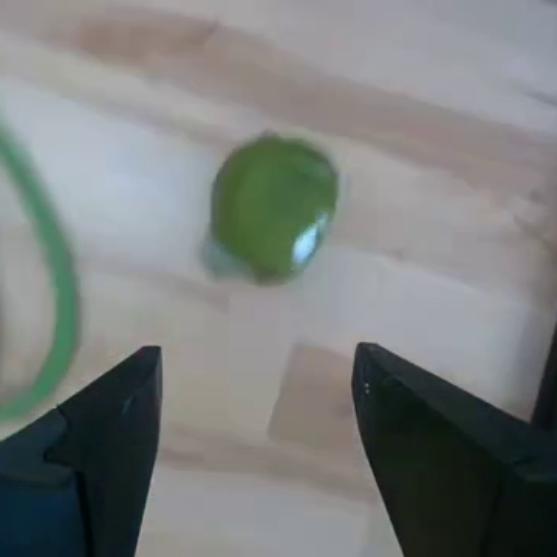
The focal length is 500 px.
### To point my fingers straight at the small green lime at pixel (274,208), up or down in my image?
The gripper should go up.

